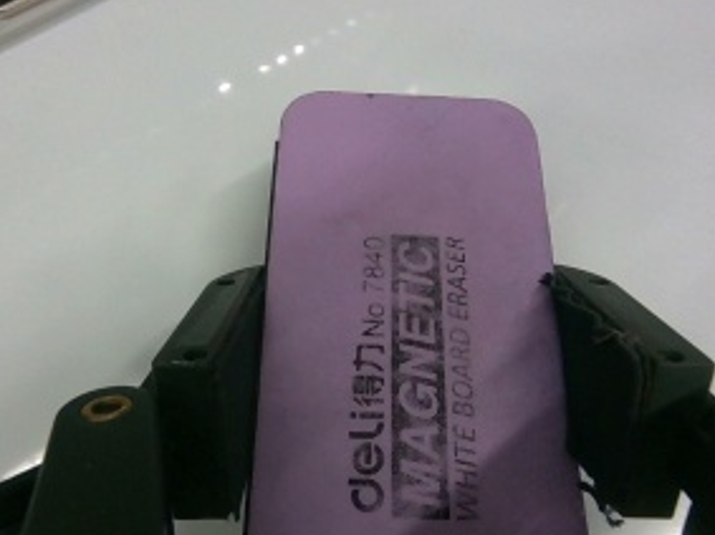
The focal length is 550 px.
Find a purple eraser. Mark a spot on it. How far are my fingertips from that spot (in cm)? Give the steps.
Where the fingertips would meet: at (400, 327), depth ≈ 11.4 cm
Purple eraser: at (415, 495), depth ≈ 7.5 cm
Forward = object depth - fingertip depth = 7.5 - 11.4 = -3.9 cm
Right of the fingertips ≈ -0.1 cm
Down from the fingertips ≈ 2.1 cm
Distance = √(forward² + right² + down²) = √((-3.9)² + (-0.1)² + 2.1²) = 4.4 cm
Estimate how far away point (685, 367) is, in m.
0.063
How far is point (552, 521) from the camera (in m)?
0.075
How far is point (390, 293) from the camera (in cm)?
8.6
